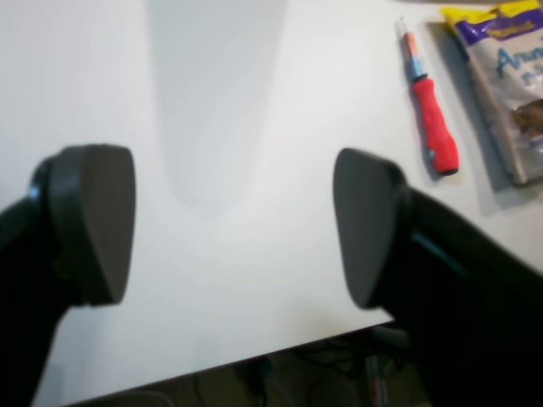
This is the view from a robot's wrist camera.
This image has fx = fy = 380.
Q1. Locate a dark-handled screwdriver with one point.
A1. I can't see the dark-handled screwdriver here.

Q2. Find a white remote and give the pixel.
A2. I can't spot any white remote.

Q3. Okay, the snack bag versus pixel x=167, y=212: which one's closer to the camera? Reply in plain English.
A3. It's pixel x=167, y=212.

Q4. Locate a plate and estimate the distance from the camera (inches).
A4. I'd need a view that shows the plate, and this one doesn't.

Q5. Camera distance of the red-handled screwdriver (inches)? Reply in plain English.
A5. Depth: 12.5 inches.

